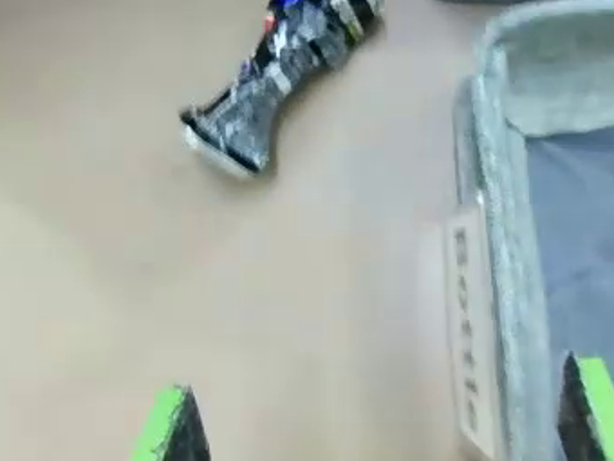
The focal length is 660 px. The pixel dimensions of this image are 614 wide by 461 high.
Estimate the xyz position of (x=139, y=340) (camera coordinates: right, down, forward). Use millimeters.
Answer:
(-98, 65, 373)

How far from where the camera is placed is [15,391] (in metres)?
0.39

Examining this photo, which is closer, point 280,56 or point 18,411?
point 280,56

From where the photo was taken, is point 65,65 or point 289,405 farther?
point 65,65

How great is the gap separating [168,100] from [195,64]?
1.09 inches

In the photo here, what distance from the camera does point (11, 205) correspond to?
1.320 ft

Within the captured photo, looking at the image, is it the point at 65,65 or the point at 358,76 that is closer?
the point at 358,76

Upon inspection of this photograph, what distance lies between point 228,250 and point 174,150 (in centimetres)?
7.0

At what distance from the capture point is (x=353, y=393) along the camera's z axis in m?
0.35

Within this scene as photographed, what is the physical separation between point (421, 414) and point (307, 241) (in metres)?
0.11

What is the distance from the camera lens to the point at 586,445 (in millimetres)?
115

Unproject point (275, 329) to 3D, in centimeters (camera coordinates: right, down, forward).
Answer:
(-1.7, 5.5, 35.8)

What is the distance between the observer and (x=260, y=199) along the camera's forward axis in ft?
1.21

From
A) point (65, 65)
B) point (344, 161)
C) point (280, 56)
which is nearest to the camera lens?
point (280, 56)

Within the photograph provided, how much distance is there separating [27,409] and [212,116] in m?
0.22

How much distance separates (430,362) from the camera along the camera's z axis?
0.34 m

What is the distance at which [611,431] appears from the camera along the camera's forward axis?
0.11 m

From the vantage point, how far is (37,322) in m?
0.39

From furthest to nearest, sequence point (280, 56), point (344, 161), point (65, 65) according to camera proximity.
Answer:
point (65, 65) > point (344, 161) > point (280, 56)

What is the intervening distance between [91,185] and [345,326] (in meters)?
0.18

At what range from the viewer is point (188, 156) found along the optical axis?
0.38 meters

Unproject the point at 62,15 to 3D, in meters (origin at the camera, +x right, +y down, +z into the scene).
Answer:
(-0.168, -0.148, 0.413)

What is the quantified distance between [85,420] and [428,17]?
12.43 inches
